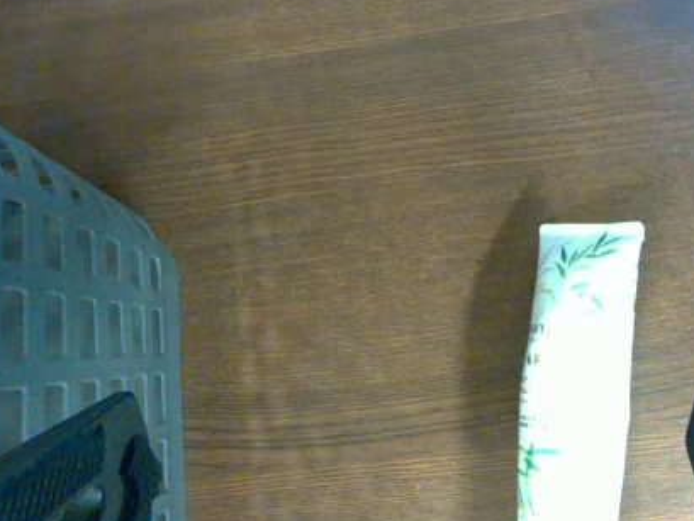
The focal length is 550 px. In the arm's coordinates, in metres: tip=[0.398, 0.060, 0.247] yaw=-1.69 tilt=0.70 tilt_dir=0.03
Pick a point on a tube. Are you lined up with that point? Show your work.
Tube: pixel (576, 379)
Where the gripper would land if lowered straight down: (467, 376)
Error right in the image ~ 0.060 m
Error up in the image ~ 0.000 m
Image right, in the arm's axes = (cos(yaw), sin(yaw)) = (cos(-1.69), sin(-1.69)) = (-0.119, -0.993)
Image up, in the arm's axes = (-sin(yaw), cos(yaw)) = (0.993, -0.119)
Move = error right * image right + error up * image up = 0.060 * (-0.119, -0.993) + 0.000 * (0.993, -0.119) = (-0.007, -0.060) m
New position = tip + move = (0.398, 0.060) + (-0.007, -0.060) = (0.391, 0.000) m
Distance to move = sqrt((-0.007)**2 + (-0.060)**2) = 0.060 m
Lined up (within 0.02 m)? 0.060 >= 0.02, so no
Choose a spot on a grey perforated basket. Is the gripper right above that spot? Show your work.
Grey perforated basket: pixel (29, 324)
Where the gripper would land if lowered straight down: (467, 376)
Error right in the image ~ -0.164 m
Error up in the image ~ 0.021 m
Image right, in the arm's axes = (cos(yaw), sin(yaw)) = (cos(-1.69), sin(-1.69)) = (-0.119, -0.993)
Image up, in the arm's axes = (-sin(yaw), cos(yaw)) = (0.993, -0.119)
Move = error right * image right + error up * image up = -0.164 * (-0.119, -0.993) + 0.021 * (0.993, -0.119) = (0.040, 0.160) m
New position = tip + move = (0.398, 0.060) + (0.040, 0.160) = (0.438, 0.220) m
Distance to move = sqrt(0.040**2 + 0.160**2) = 0.165 m
Lined up (within 0.02 m)? 0.165 >= 0.02, so no
